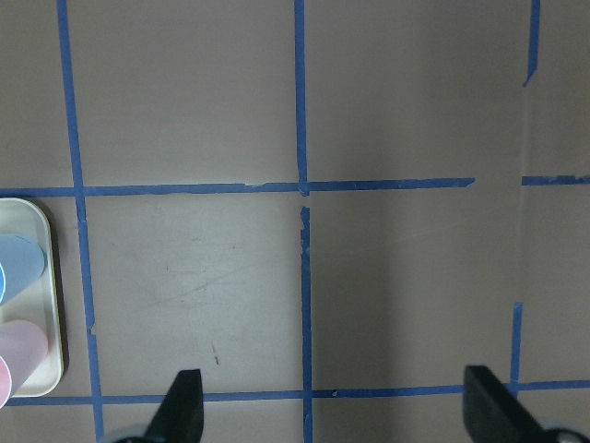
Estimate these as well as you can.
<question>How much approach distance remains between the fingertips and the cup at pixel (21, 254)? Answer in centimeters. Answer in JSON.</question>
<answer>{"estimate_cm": 27.1}</answer>
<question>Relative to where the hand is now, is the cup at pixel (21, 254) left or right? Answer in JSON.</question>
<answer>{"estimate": "left"}</answer>
